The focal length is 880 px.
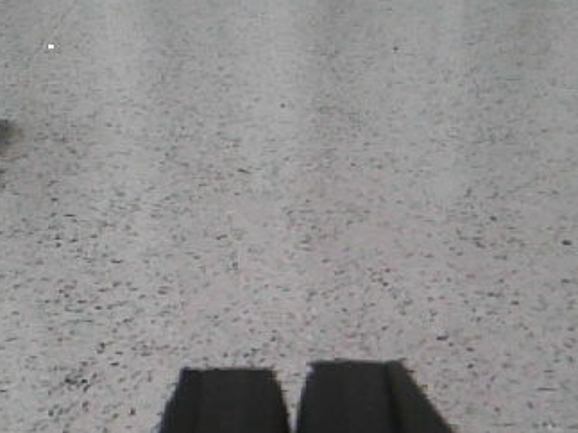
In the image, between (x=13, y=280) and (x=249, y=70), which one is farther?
(x=249, y=70)

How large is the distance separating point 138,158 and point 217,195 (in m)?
0.049

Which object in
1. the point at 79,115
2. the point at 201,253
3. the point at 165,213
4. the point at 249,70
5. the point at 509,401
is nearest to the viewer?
the point at 509,401

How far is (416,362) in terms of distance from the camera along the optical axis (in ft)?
0.832

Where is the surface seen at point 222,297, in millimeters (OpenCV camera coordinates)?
(-21, 26, 282)

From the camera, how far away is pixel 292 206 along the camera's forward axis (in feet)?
1.094

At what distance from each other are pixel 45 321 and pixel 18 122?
6.38 inches

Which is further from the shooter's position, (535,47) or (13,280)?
(535,47)

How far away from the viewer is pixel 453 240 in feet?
1.025

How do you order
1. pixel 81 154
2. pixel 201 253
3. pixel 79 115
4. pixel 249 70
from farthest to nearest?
pixel 249 70
pixel 79 115
pixel 81 154
pixel 201 253

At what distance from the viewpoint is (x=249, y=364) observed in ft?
0.831

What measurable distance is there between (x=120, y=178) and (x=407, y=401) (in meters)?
0.273

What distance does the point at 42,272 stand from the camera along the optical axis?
0.294 metres

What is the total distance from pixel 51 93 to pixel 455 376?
0.271m

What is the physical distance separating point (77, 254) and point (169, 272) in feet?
0.115

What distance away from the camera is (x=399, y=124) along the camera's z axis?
40.2cm

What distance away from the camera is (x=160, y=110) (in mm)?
419

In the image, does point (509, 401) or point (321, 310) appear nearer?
point (509, 401)

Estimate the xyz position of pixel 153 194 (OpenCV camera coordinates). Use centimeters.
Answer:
(-5.3, -0.9, 34.3)

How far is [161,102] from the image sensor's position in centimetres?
42.6

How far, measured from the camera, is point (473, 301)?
28.0cm

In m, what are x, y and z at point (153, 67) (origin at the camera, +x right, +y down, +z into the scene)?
(-0.073, -0.081, 0.472)

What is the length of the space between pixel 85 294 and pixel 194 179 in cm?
8.6
